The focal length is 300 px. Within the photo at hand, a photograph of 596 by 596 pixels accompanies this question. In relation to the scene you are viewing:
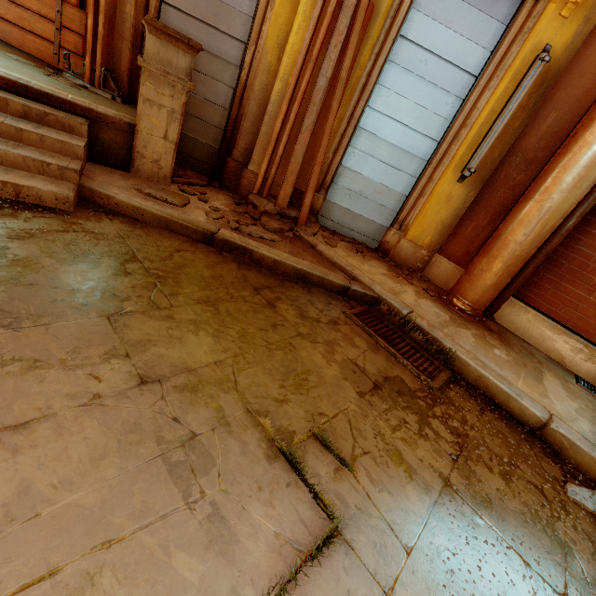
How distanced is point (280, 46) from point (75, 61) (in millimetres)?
2792

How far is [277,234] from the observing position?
12.9 feet

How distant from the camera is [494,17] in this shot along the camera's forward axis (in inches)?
145

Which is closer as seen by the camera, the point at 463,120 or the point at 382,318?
the point at 382,318

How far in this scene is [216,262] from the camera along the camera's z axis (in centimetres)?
294

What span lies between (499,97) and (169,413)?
511cm

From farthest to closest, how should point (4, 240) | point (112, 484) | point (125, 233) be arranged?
point (125, 233), point (4, 240), point (112, 484)

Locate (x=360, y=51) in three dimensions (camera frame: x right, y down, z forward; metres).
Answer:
(0.79, -3.10, 3.75)

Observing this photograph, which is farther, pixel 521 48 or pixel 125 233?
pixel 521 48

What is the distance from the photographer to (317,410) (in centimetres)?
189

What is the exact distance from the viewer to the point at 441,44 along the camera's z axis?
3838mm

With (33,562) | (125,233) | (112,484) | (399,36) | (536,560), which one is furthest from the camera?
(399,36)

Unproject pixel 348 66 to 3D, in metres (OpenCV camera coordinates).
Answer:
(0.61, -2.78, 3.59)

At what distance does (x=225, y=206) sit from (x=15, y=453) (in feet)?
11.3

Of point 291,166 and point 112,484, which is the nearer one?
point 112,484

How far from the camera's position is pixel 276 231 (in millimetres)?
3963

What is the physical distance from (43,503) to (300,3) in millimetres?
4872

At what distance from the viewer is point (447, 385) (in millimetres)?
2783

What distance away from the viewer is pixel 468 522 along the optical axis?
1.66 metres

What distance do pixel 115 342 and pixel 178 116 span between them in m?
2.88

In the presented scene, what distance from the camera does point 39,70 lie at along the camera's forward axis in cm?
363

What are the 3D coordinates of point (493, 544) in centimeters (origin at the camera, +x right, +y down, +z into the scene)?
(100, 126, 153)

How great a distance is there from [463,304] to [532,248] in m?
1.01
